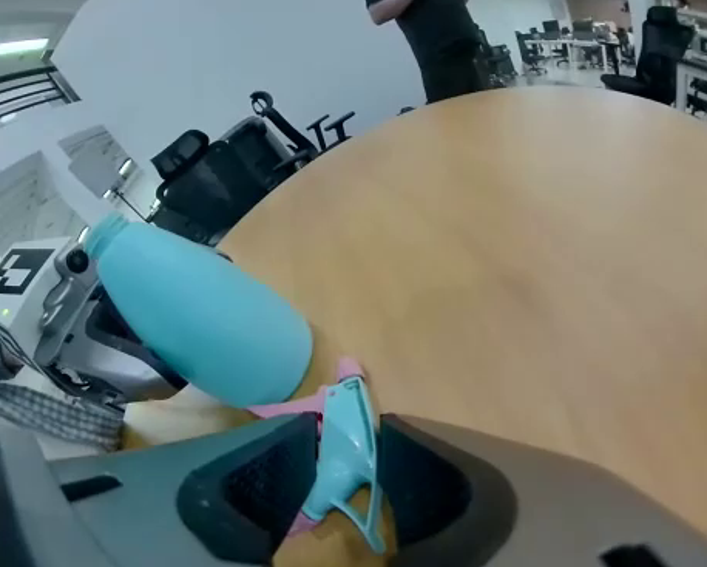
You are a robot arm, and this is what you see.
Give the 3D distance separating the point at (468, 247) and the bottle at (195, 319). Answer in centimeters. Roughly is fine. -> I'd say 18 cm.
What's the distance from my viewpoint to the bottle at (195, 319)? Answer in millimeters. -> Approximately 98 mm.
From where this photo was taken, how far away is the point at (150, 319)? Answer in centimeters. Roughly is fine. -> 9 cm or so.
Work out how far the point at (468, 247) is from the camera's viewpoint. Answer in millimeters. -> 163 mm from the camera.
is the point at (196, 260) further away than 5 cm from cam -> yes
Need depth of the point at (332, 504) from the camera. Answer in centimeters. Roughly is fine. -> The depth is 9 cm.
